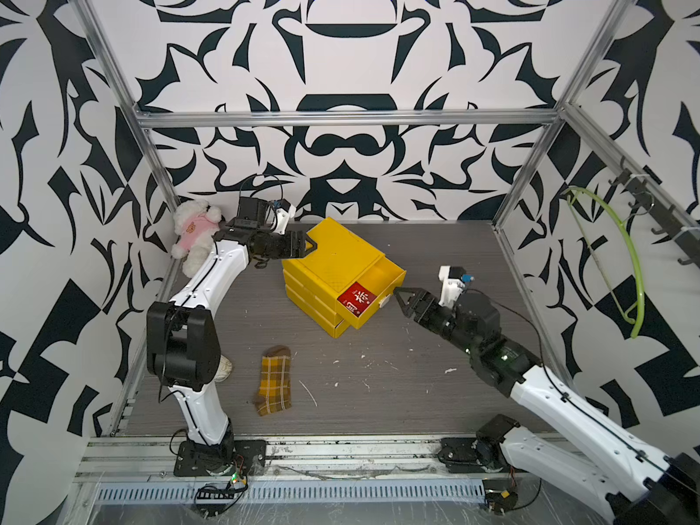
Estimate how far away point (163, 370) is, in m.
0.497
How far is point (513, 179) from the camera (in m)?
1.136
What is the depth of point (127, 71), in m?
0.860
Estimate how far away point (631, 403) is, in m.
0.734
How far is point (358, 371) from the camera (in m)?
0.886
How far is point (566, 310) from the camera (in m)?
0.940
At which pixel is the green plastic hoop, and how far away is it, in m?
(580, 190), 0.847 m
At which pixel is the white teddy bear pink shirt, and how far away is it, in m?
(195, 222), 1.093 m
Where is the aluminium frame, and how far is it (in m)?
(563, 117), 0.905 m
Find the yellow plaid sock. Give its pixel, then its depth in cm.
(274, 395), 83.2 cm
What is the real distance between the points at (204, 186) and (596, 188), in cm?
114.1
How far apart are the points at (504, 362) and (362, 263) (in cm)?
38.6
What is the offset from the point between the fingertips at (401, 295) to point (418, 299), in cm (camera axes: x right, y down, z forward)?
1.2, -0.1, -9.5
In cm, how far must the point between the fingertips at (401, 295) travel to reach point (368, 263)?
12.2
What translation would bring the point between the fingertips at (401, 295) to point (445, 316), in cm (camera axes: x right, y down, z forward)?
6.1, 2.8, -11.2
